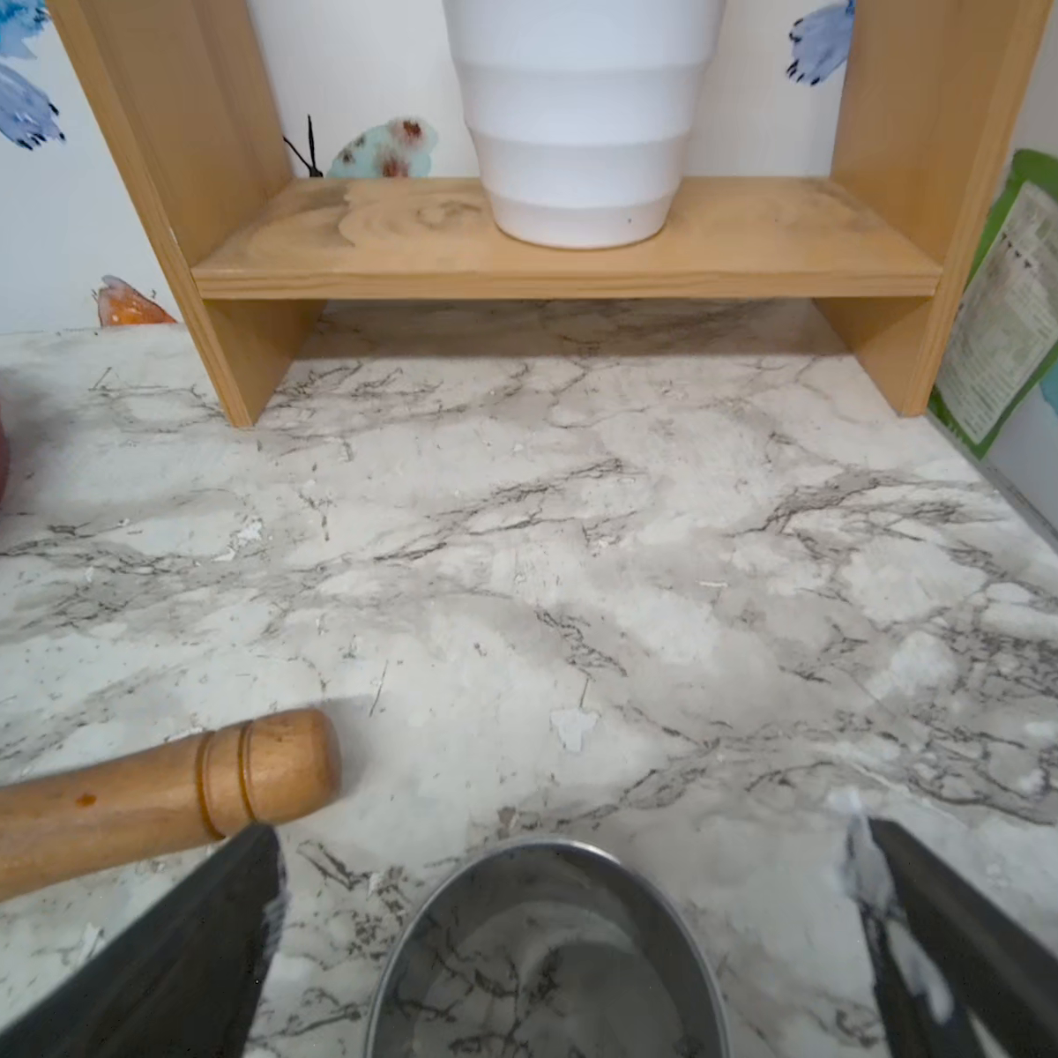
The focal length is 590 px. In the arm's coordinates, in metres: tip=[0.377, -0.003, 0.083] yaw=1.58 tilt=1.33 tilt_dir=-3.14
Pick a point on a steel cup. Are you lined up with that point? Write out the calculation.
Steel cup: at (545, 951)
Spot straight below the gripper: (555, 999)
Gap right in the image ≈ -0.003 m
Gap up in the image ≈ 0.009 m
Image right, in the arm's axes = (cos(yaw), sin(yaw)) = (cos(1.58), sin(1.58)) = (-0.009, 1.000)
Image up, in the arm's axes = (-sin(yaw), cos(yaw)) = (-1.000, -0.009)
Move = gap right * image right + gap up * image up = -0.003 * (-0.009, 1.000) + 0.009 * (-1.000, -0.009) = (-0.009, -0.003) m
Goal = tip + move = (0.377, -0.003) + (-0.009, -0.003) = (0.368, -0.006) m
Length of the move = sqrt((-0.009)^2 + (-0.003)^2) = 0.009 m
Lined up (within 0.02 m)? 0.009 < 0.02, so yes
